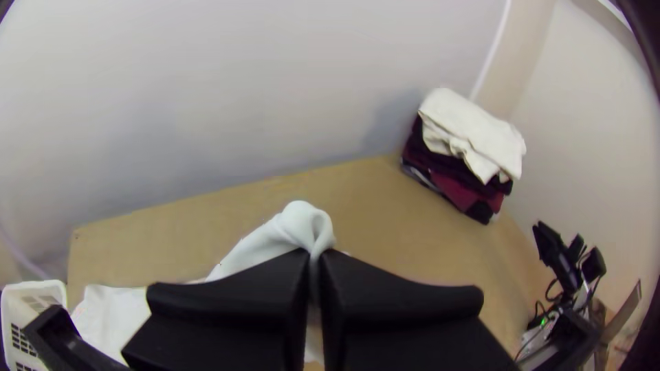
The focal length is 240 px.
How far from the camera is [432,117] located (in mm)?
485

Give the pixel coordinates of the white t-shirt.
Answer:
(258, 244)

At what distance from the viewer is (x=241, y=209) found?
48.0 cm

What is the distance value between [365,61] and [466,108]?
0.292m

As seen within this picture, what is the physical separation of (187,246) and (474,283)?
616 mm

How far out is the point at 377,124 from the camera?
68.3 centimetres

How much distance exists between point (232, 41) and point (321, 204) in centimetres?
38.0

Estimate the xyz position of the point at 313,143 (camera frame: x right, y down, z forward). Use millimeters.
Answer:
(-1, -124, 619)

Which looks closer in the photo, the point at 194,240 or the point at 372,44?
the point at 194,240

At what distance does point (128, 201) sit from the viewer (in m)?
0.450

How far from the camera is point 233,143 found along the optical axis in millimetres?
506

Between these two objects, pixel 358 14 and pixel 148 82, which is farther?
pixel 358 14

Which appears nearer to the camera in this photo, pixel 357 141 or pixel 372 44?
pixel 372 44

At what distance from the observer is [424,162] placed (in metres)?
0.553

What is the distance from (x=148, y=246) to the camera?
0.381 meters

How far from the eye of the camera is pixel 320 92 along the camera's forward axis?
51.6cm

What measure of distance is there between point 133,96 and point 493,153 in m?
0.776

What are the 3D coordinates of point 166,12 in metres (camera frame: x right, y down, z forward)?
(-0.238, -0.286, 0.244)
